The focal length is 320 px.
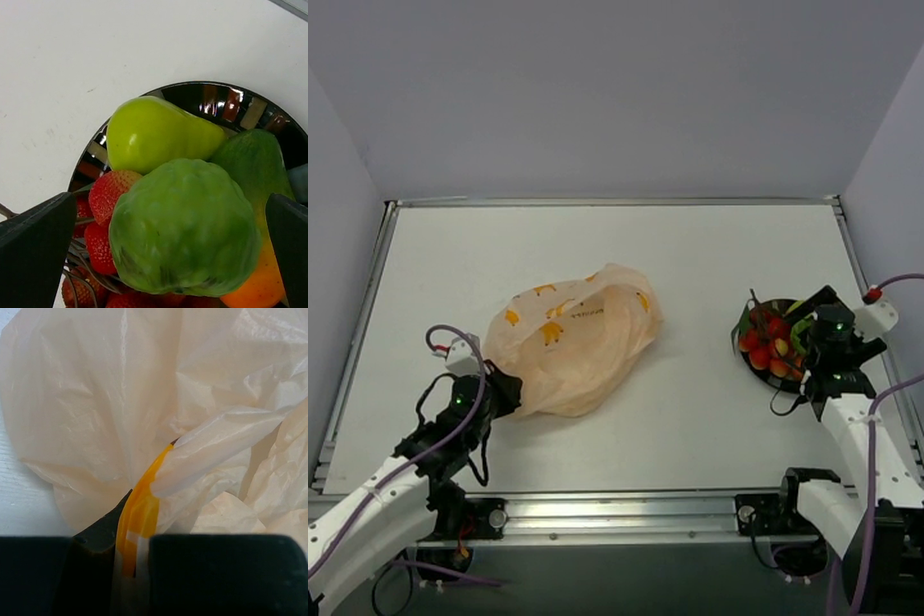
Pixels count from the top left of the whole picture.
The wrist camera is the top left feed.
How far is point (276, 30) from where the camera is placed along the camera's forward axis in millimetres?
274

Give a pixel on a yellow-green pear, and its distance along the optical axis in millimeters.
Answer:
(156, 134), 209 millimeters

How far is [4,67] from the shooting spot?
1.336ft

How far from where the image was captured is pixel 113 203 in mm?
185

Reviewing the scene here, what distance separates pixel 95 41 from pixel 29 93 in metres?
0.10

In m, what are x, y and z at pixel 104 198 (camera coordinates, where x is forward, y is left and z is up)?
(0.190, 0.029, -0.027)

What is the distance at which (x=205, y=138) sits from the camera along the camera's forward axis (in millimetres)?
226

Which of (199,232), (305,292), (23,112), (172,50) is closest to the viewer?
(305,292)

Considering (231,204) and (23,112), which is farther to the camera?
(23,112)

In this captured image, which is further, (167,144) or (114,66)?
(114,66)

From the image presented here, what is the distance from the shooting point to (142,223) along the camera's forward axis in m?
0.13

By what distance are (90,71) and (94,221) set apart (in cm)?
19.6

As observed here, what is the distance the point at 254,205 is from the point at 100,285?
0.371 feet

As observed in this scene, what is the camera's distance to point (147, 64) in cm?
32.0

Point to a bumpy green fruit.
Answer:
(185,226)

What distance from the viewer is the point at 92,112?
0.33m

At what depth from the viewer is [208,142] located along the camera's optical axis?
0.23 m

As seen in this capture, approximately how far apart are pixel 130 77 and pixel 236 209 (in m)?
0.22

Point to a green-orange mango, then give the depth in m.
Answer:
(263,173), 0.193 m

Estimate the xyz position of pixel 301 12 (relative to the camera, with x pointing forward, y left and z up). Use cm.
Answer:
(27.2, -13.1, 12.5)
